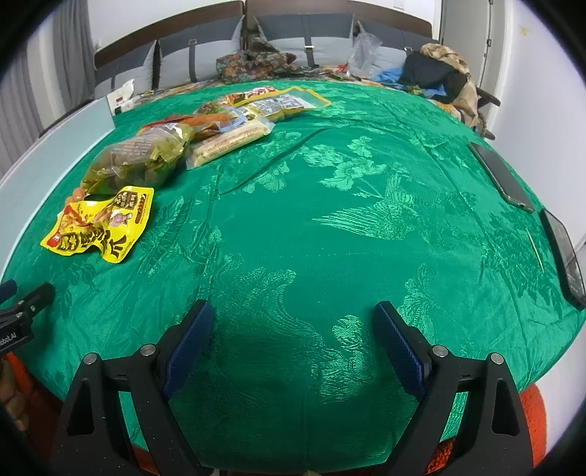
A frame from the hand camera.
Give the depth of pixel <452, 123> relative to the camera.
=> 35.8 centimetres.
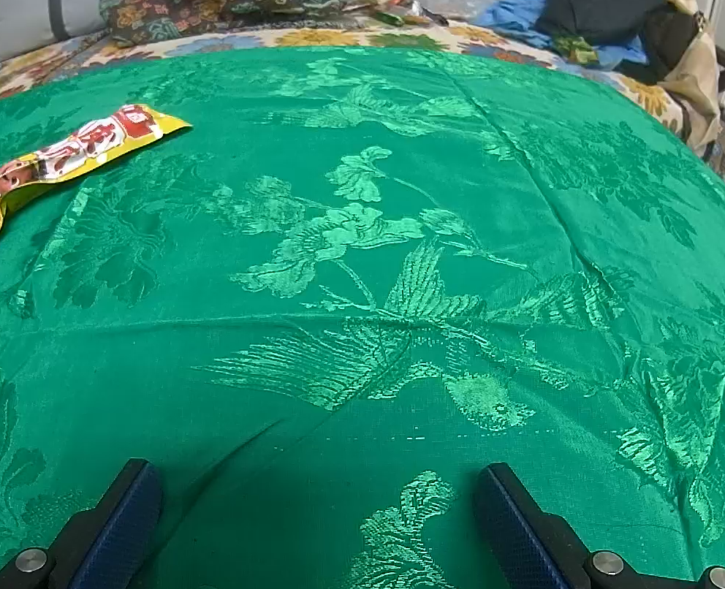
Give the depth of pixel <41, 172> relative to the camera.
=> 20.2 centimetres.
